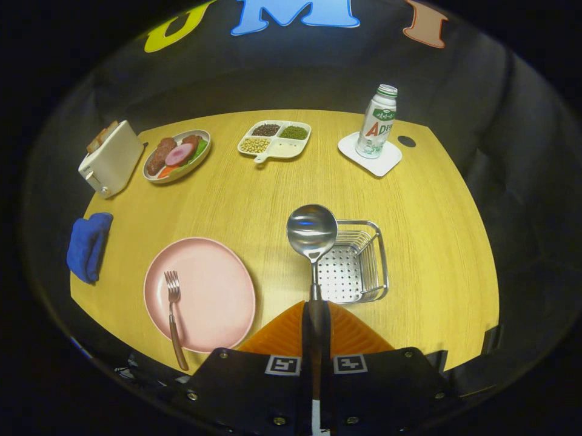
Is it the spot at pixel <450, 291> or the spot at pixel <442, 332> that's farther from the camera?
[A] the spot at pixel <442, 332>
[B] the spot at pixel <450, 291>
B

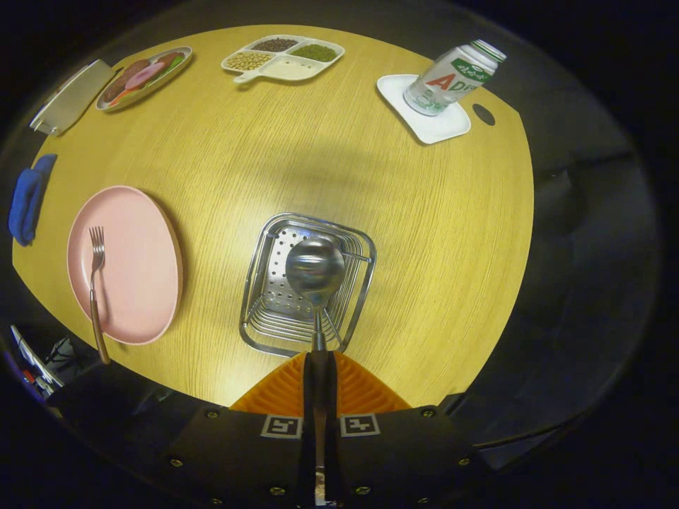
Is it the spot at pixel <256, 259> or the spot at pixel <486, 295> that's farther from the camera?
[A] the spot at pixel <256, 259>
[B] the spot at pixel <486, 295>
B

